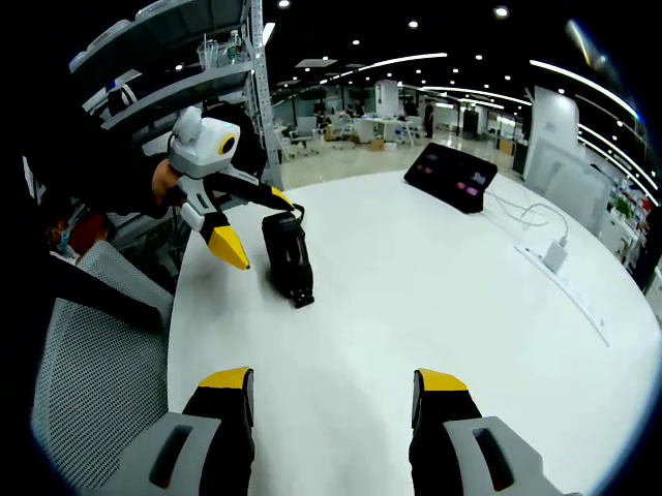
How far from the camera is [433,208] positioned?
1.345 ft

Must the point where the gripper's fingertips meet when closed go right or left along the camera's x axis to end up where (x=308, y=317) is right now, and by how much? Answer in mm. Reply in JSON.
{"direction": "left", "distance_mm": 31}

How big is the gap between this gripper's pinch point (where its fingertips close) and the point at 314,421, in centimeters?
7.8

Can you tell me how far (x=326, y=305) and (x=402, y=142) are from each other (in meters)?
4.639

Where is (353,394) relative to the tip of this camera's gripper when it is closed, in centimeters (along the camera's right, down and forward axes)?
(1.4, 5.2, 4.2)

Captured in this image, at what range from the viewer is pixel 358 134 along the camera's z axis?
3851mm

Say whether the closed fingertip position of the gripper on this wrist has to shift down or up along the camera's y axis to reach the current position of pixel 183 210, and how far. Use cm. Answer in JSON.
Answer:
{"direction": "up", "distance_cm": 11.5}

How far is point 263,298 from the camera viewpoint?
0.266 metres

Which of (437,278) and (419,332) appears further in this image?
(437,278)

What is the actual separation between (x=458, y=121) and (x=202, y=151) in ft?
19.662

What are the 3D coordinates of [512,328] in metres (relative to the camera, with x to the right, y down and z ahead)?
(0.217, 0.077, 0.190)

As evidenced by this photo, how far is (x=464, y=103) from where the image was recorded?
3581 mm

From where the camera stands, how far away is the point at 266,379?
184mm

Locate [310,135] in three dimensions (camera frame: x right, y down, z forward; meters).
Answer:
(-0.462, -2.699, 4.034)

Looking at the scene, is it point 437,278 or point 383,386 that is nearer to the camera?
point 383,386

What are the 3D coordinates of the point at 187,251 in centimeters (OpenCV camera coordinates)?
(-29.1, -2.5, 37.1)

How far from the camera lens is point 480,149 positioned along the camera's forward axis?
3.535 m

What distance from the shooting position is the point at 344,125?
4013 millimetres

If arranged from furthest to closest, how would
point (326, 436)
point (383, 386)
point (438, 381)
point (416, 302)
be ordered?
point (416, 302) → point (383, 386) → point (326, 436) → point (438, 381)

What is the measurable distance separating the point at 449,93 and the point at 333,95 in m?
2.947

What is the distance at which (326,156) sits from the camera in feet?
11.080

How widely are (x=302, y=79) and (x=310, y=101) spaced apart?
69.2 cm

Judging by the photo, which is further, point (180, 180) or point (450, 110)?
point (450, 110)

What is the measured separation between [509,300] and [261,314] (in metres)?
0.323

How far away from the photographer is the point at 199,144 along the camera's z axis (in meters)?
0.165

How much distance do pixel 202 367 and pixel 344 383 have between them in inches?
6.14

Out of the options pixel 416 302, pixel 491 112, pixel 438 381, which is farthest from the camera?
pixel 491 112
